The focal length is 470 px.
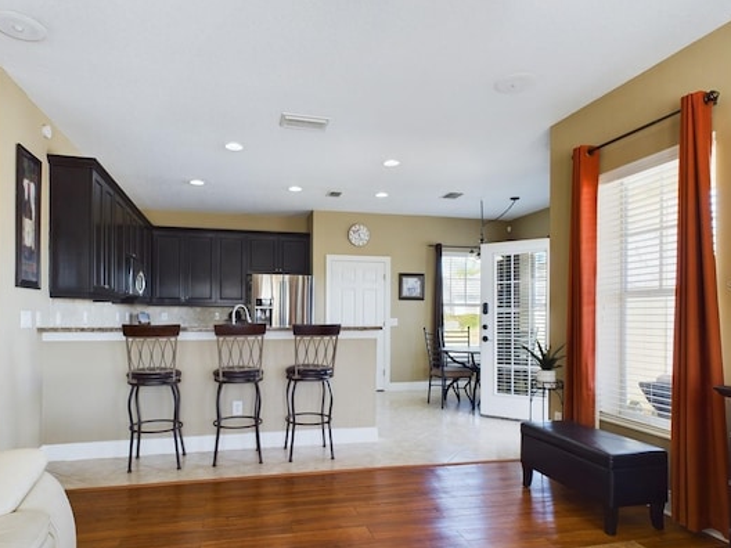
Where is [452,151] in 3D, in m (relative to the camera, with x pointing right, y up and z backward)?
(0.78, 1.12, -4.36)

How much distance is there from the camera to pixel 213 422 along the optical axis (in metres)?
3.67

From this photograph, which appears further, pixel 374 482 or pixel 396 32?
pixel 374 482

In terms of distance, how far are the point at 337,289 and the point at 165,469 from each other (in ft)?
12.6

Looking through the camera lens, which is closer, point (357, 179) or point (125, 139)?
point (125, 139)

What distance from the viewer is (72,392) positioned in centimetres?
352

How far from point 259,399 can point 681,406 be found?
2.77m

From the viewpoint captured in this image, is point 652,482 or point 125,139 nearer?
point 652,482

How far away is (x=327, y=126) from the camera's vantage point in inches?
147

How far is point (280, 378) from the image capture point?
400 centimetres

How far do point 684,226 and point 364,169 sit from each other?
9.78ft

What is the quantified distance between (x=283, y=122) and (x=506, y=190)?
317 cm

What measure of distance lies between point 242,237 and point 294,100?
398 cm

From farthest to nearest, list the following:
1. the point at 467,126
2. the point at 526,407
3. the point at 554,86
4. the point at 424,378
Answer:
the point at 424,378
the point at 526,407
the point at 467,126
the point at 554,86

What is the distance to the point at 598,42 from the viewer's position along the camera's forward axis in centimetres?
265

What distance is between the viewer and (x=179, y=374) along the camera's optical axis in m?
3.47

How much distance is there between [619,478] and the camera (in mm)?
2452

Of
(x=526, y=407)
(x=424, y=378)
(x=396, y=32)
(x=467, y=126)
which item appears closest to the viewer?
(x=396, y=32)

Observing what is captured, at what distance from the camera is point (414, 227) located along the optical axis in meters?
7.25

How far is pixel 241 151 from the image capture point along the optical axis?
4.26 meters

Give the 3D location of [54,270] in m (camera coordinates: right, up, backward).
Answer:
(-2.41, 0.03, -3.48)

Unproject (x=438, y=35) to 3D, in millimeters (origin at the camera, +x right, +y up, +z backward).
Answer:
(376, 1253, -2515)

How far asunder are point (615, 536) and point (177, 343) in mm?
3236
